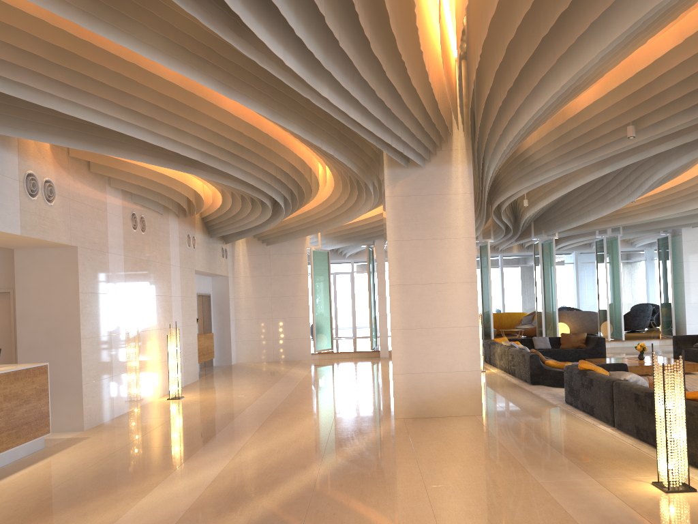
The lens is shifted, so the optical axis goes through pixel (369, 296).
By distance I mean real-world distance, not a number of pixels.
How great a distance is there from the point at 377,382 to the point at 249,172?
554 cm

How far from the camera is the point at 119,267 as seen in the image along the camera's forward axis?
9.94 meters

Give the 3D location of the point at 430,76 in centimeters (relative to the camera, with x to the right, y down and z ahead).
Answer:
(63, -231, 634)

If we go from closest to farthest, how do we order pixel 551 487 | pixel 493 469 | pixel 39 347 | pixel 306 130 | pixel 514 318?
1. pixel 551 487
2. pixel 493 469
3. pixel 306 130
4. pixel 39 347
5. pixel 514 318

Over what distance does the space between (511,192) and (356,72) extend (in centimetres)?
586

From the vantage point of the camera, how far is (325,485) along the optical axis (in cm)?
548

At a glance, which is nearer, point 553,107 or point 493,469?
point 493,469

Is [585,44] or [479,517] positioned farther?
[585,44]

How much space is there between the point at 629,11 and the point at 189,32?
323cm

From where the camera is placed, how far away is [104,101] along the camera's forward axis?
5.87 m

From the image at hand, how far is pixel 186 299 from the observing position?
13538 mm

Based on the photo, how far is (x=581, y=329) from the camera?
828 inches

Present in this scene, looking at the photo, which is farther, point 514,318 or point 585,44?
point 514,318

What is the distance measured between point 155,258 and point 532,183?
7.16 m

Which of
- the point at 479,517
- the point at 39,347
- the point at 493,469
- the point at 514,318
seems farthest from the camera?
the point at 514,318

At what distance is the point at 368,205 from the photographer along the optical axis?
12026 millimetres

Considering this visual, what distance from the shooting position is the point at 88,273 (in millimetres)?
8811

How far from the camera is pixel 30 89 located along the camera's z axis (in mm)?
5256

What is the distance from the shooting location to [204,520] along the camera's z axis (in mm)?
4703

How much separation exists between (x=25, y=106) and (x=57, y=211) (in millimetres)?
2137

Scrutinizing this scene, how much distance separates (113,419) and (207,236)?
23.3 feet

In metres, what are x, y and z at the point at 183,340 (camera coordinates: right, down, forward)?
(-4.07, 0.94, 13.21)

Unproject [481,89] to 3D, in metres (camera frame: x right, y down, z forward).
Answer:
(1.26, -2.34, 6.82)
